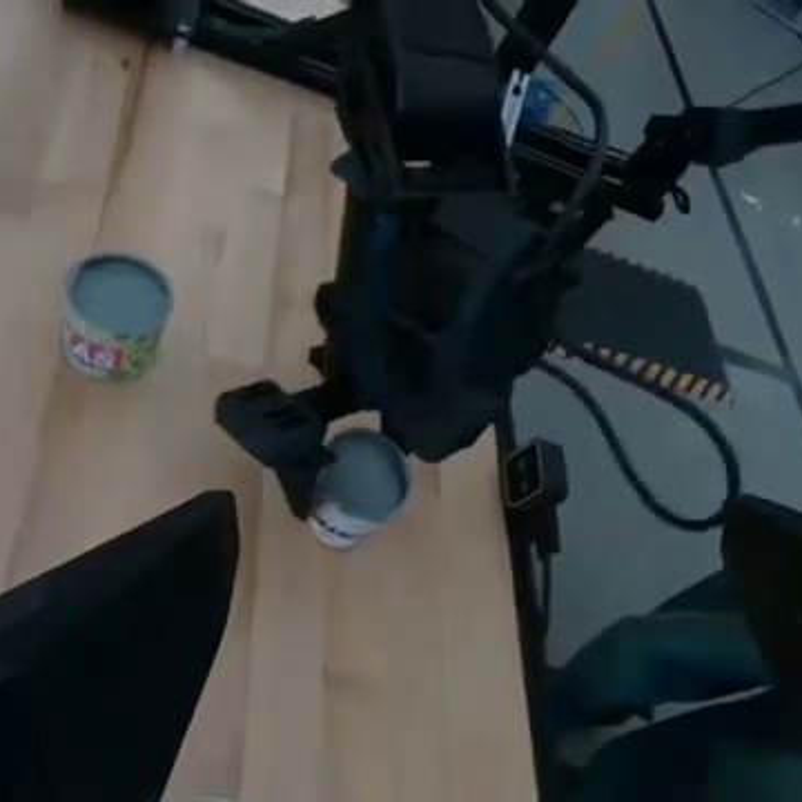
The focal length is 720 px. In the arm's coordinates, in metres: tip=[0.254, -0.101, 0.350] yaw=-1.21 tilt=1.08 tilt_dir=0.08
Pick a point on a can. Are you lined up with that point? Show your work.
Can: at (359, 484)
Going straight down, the gripper lands: below the picture
Gap right in the picture: about 0.088 m
Gap up in the picture: about 0.196 m
Picture right, in the arm's axes = (cos(yaw), sin(yaw)) = (cos(-1.21), sin(-1.21)) = (0.353, -0.936)
Picture up, in the arm's axes = (-sin(yaw), cos(yaw)) = (0.936, 0.353)
Move = gap right * picture right + gap up * picture up = 0.088 * (0.353, -0.936) + 0.196 * (0.936, 0.353) = (0.215, -0.013) m
Target = tip + move = (0.254, -0.101) + (0.215, -0.013) = (0.469, -0.114) m
Distance to move = sqrt(0.215^2 + (-0.013)^2) = 0.215 m
Lined up (within 0.02 m)? 0.215 >= 0.02, so no
